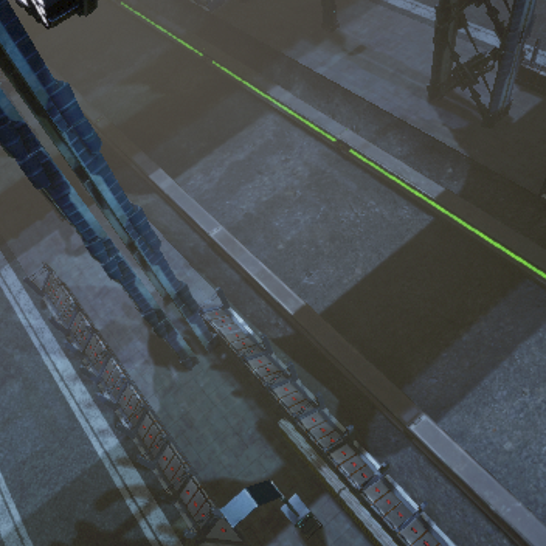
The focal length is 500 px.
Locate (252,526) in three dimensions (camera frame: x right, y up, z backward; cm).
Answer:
(-57, -676, -1271)

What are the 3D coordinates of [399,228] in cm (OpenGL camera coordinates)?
(457, 154, -1860)

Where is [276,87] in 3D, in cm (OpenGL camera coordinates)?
(11, 830, -2320)

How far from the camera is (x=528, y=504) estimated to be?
13.0 m

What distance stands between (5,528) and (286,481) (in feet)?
27.7

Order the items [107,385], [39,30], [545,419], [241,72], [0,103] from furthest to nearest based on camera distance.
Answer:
[39,30] → [241,72] → [107,385] → [545,419] → [0,103]

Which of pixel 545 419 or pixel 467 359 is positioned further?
pixel 467 359

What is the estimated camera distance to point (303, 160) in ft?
70.2

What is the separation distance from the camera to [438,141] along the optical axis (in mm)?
19277

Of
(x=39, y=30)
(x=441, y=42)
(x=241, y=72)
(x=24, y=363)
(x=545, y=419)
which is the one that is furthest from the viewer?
(x=39, y=30)

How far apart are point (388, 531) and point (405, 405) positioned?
11.5 ft

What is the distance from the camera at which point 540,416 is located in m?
14.2

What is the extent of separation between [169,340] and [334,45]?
1650cm

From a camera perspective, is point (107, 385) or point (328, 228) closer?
point (107, 385)

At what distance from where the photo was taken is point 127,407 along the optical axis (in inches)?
580

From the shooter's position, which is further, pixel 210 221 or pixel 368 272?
pixel 210 221

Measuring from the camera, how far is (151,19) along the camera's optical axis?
93.8 ft

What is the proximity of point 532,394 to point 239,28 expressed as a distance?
21.3 m

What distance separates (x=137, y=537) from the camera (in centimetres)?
1299

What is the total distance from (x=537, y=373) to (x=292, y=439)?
25.0 feet

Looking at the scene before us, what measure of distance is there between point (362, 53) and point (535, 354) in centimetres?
1482

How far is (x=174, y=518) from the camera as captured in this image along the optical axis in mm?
13117

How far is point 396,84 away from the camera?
21303mm
